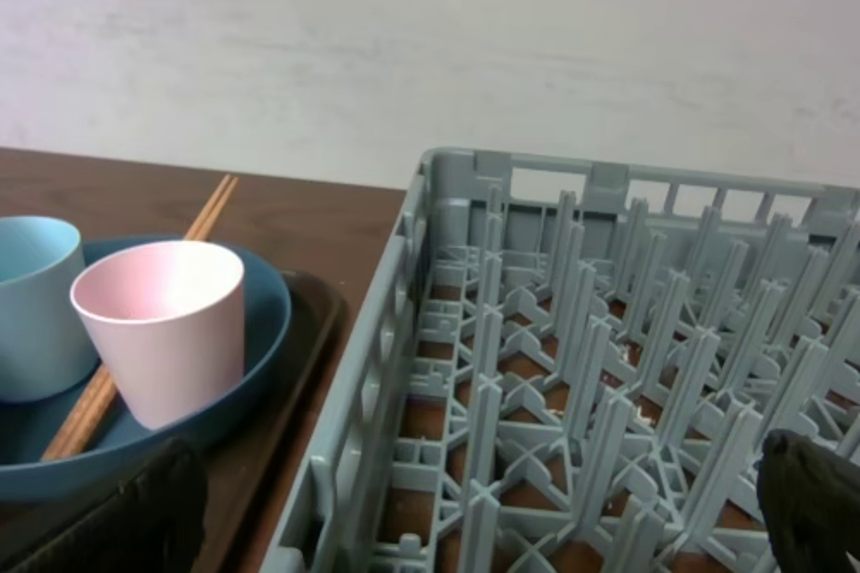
Hauling the pink cup at (x=159, y=300) over to the light blue cup at (x=2, y=262), which side of the pink cup at (x=159, y=300) is the leading side, left or right?
A. right
B. left
-> B
If I push the pink cup at (x=159, y=300) from its right side, will it move toward the centre or away from the centre of the photo?
A. toward the centre
B. away from the centre
-> B
